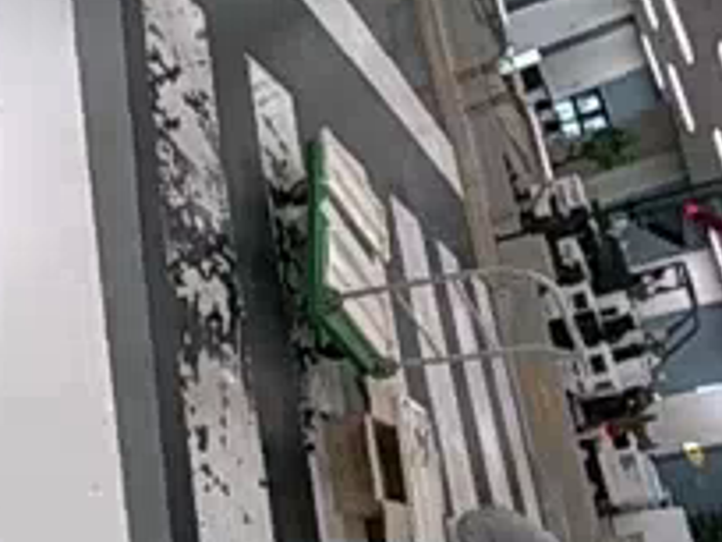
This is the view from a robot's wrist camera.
Comparing pixel (433, 214) and pixel (267, 380), the more distant object is pixel (433, 214).
The segment joining pixel (649, 391) and pixel (302, 430) has a length of 8.67 m.
Pixel (649, 391) sits 10.36 m from the camera.
Of pixel (334, 302) and pixel (437, 111), the lower depth value goes to pixel (334, 302).
